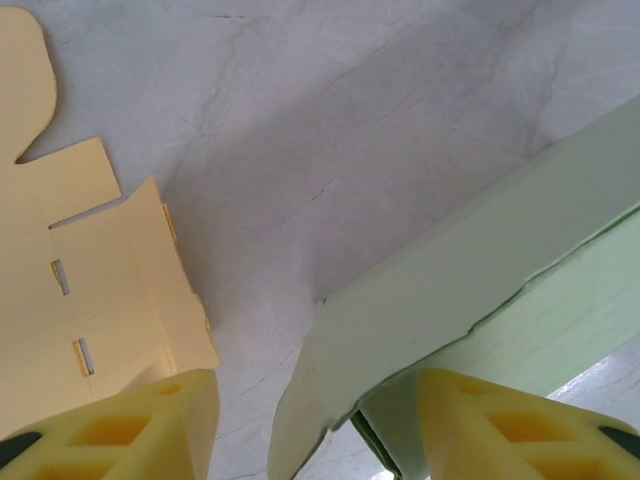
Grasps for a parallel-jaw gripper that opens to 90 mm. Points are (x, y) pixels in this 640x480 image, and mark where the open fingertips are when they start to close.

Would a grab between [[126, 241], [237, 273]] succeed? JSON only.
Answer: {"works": true}

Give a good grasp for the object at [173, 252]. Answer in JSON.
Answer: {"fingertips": [[129, 268], [245, 274]]}

